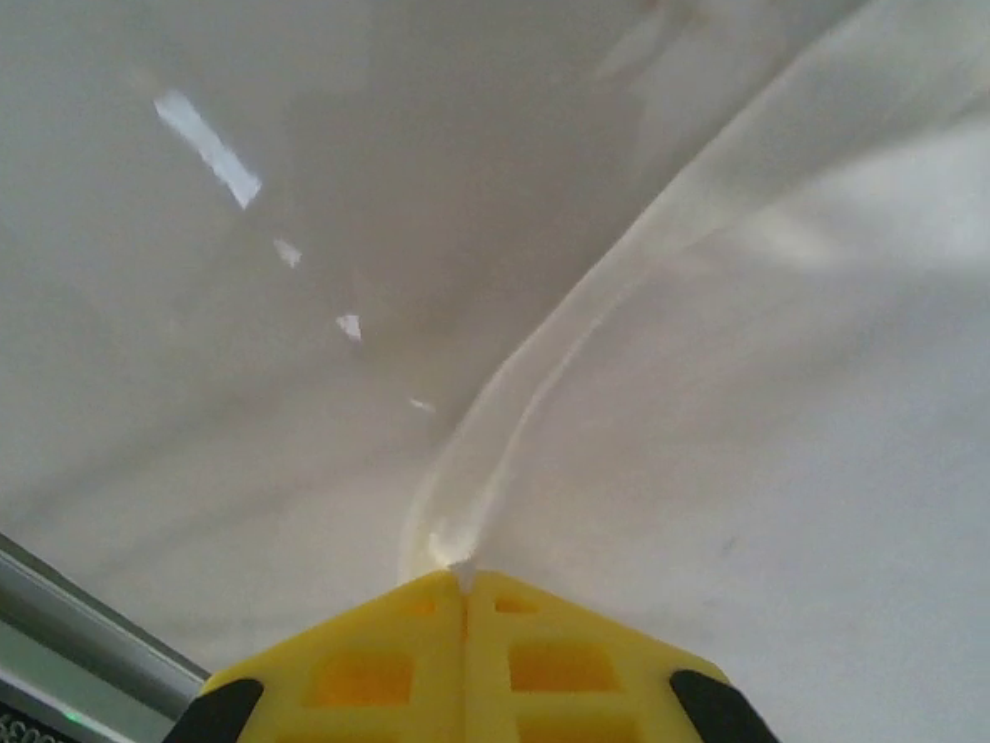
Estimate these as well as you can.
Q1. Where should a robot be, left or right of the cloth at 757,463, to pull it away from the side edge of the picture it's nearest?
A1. left

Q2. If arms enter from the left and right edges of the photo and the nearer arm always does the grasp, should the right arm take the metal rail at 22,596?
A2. no

